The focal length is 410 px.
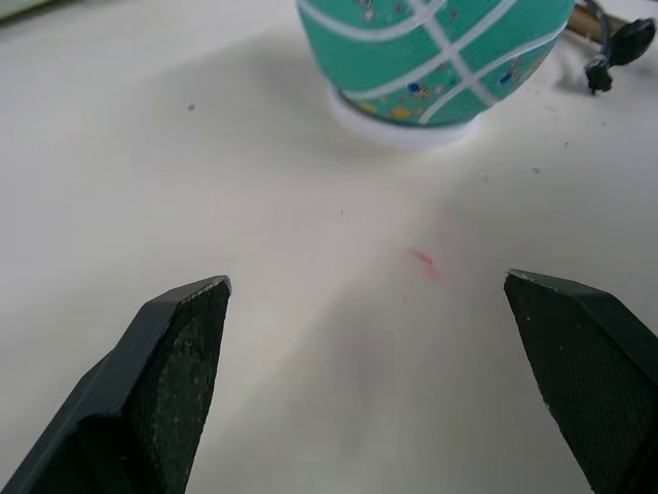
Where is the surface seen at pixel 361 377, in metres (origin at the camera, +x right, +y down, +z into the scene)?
(0.012, 0.050, 0.157)

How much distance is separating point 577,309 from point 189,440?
7.5cm

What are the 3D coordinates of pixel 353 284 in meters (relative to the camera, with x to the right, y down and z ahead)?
(0.011, 0.017, 0.190)

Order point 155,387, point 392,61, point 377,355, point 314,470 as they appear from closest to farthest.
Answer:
point 155,387
point 314,470
point 377,355
point 392,61

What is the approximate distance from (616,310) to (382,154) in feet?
0.70

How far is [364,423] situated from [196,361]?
0.09 meters

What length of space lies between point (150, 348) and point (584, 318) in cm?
7.4

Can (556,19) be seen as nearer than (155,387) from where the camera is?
No

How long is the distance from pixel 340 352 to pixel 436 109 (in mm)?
155

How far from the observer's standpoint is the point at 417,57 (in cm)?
20.1

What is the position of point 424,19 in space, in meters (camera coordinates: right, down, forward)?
(0.044, -0.106, 0.184)

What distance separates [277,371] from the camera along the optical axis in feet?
0.50

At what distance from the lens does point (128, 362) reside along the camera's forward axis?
0.06 meters

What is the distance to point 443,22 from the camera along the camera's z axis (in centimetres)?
18.4

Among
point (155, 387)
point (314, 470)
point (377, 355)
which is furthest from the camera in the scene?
point (377, 355)

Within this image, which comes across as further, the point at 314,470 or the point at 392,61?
the point at 392,61

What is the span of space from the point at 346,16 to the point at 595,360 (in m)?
0.19

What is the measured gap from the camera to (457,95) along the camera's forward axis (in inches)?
8.81

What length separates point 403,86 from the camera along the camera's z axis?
0.22 metres

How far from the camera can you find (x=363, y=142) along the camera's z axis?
0.28m

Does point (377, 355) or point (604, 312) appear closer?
point (604, 312)

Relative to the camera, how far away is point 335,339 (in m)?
0.17

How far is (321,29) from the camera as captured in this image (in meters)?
0.22
